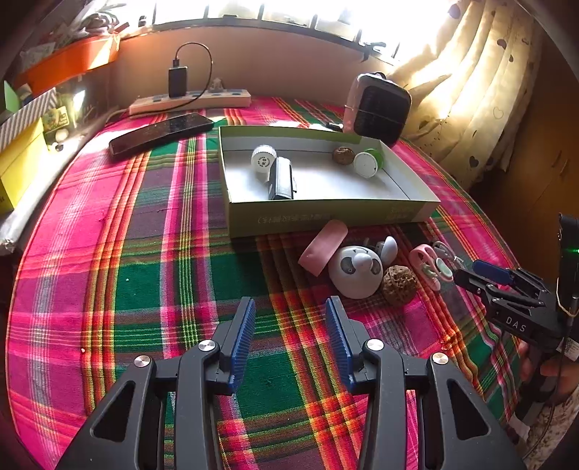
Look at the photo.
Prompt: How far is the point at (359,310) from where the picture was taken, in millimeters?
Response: roughly 154 millimeters

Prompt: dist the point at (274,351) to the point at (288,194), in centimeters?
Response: roughly 11.7 centimeters

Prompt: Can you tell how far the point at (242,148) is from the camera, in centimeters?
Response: roughly 25.6 centimeters

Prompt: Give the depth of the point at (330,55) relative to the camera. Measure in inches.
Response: roughly 17.0 inches

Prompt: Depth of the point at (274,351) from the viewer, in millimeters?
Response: roughly 125 millimeters

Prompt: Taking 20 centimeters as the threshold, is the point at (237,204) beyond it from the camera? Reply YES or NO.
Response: NO

